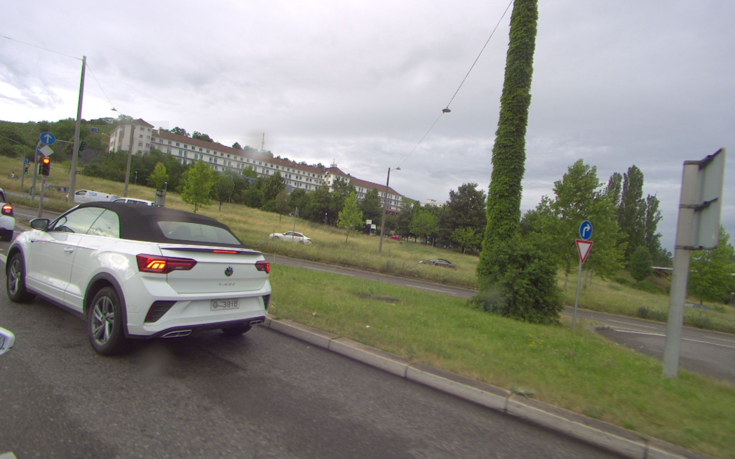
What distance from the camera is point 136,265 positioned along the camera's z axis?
11.9ft

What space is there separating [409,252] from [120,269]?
5195 centimetres

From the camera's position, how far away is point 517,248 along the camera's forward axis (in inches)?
471

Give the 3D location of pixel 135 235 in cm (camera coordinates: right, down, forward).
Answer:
(-244, -4, 394)

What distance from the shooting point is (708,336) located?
23.5m

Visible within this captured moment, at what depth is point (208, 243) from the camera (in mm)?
4227

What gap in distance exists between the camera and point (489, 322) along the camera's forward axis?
29.4 ft

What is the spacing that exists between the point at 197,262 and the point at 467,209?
255 feet

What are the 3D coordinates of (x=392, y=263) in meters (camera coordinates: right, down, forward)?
(1.64, 1.62, 27.15)

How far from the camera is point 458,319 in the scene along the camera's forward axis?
8368 mm

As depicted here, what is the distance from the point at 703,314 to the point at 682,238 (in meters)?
32.6

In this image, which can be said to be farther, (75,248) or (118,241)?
(75,248)

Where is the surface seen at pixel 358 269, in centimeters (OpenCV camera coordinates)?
(-76, 194, 2583)

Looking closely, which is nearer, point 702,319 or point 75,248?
point 75,248

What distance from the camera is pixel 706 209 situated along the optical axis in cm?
645

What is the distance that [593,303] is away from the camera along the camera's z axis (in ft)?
88.1

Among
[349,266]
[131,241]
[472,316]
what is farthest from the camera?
[349,266]

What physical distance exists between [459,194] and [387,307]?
7378 centimetres

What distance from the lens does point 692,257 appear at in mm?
6718

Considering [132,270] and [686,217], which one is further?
[686,217]

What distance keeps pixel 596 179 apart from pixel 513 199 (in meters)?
21.4

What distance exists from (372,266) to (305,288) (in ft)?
55.7

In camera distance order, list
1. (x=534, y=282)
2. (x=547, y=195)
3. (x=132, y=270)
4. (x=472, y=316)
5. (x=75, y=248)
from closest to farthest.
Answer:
(x=132, y=270) → (x=75, y=248) → (x=472, y=316) → (x=534, y=282) → (x=547, y=195)
